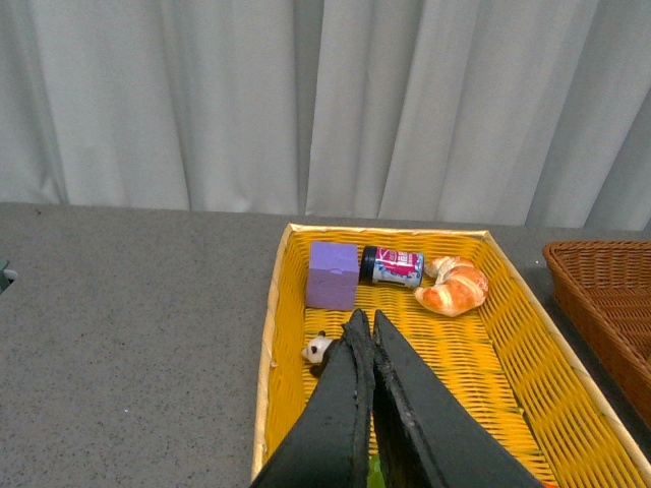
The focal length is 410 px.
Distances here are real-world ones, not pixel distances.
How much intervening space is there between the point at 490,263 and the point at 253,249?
1.087 feet

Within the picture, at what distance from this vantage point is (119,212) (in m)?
0.67

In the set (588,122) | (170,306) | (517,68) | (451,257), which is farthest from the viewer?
(588,122)

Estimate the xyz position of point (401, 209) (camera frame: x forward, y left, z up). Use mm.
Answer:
(697, -131, 69)

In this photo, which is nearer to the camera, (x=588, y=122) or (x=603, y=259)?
(x=603, y=259)

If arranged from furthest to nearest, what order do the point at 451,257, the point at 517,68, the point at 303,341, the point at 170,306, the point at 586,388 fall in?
the point at 517,68
the point at 451,257
the point at 170,306
the point at 303,341
the point at 586,388

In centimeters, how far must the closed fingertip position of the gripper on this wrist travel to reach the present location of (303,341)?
36.0

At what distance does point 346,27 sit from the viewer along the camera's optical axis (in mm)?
514

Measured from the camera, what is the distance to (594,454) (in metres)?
0.32

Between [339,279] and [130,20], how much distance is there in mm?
432

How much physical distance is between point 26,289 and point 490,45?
2.273ft

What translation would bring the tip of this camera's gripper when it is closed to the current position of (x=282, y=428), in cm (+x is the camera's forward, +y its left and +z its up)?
(21.2, 4.3, -12.0)

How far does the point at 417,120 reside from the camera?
59.4 cm

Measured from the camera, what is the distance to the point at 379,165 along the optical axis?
2.163ft

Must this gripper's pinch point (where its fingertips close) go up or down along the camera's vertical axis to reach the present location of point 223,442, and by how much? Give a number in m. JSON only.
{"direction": "down", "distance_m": 0.150}

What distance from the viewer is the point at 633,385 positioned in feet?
1.28

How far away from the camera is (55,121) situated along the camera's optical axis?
1.979 feet

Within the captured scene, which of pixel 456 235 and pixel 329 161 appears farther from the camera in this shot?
pixel 329 161

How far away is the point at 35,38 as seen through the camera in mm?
546

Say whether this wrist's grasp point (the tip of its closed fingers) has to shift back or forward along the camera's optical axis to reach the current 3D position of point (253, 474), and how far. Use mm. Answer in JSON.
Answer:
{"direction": "forward", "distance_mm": 155}

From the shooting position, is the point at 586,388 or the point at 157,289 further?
the point at 157,289

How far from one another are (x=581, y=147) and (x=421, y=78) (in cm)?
31.5

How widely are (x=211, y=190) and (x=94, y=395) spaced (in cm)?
38.4

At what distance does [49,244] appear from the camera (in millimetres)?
582

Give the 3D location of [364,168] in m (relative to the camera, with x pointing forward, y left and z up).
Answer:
(0.659, -0.064, 0.133)

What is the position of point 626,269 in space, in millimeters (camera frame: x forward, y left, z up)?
(563, -422, -28)

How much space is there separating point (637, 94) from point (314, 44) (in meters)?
0.48
